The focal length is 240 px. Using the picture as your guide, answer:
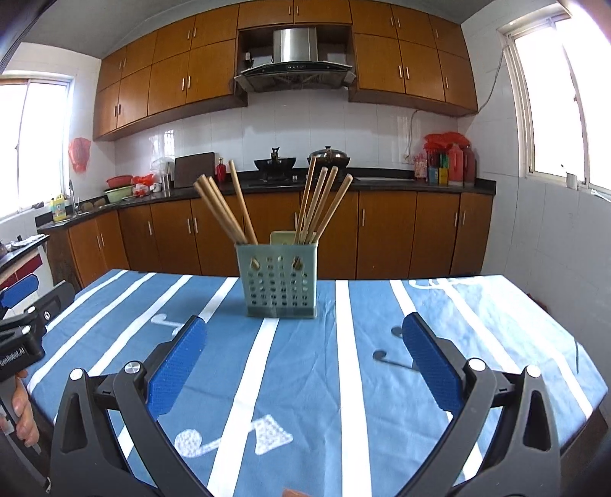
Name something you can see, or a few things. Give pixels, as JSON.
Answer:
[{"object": "window", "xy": [561, 103]}]

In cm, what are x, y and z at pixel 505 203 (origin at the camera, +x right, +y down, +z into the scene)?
(152.6, -34.1, 128.7)

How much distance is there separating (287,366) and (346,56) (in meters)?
2.273

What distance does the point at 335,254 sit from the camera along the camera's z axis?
1611 millimetres

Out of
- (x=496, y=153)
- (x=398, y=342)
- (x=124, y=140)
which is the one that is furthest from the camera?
(x=124, y=140)

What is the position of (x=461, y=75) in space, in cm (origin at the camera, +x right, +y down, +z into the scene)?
(135.2, -149.5, 126.9)

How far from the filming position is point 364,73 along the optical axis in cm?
135.2

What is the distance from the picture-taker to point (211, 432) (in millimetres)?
192

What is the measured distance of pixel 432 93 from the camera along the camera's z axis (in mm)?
1368

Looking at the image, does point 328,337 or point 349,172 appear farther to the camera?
point 349,172

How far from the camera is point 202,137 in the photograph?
1860 millimetres

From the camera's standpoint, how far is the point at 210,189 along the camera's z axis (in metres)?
0.312

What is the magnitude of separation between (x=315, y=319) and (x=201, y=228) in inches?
54.27

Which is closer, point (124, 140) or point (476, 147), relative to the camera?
point (476, 147)

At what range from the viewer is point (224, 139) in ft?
6.139

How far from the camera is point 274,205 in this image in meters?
1.496

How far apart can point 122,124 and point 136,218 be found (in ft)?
3.111

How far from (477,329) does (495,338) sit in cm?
4.2
